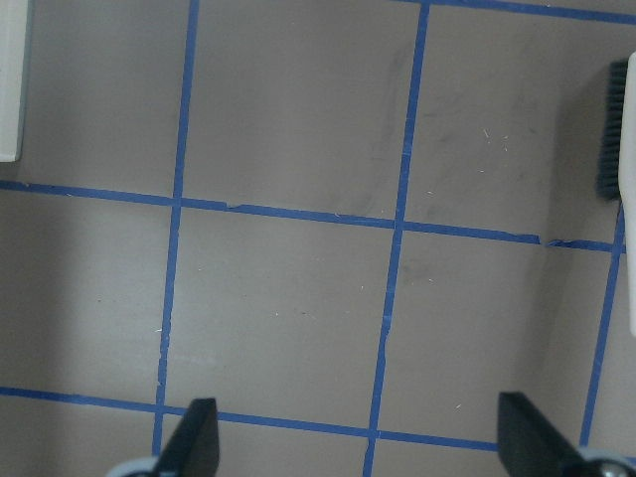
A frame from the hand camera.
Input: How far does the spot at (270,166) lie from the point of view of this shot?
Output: It's roughly 49.8 cm from the lens.
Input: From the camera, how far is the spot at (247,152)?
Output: Close to 49.7 cm.
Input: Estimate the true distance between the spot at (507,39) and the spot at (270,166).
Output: About 28.1 cm.
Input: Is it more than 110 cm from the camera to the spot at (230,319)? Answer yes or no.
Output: no
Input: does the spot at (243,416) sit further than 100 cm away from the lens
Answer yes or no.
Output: no
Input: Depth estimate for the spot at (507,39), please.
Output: Looks like 47.9 cm.
